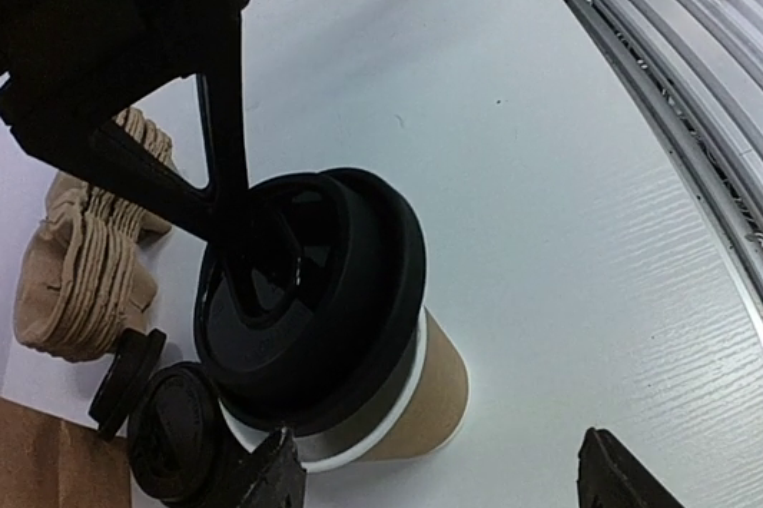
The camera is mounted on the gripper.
1. If the camera were level and pointing due north, would the brown paper bag near (65, 480) be toward the east or west?
[a] west
[b] east
[a]
2. If this photo were printed as a transparency, would the brown paper bag near (65, 480) appear on the right or left when viewed face-down?
[a] left
[b] right
[b]
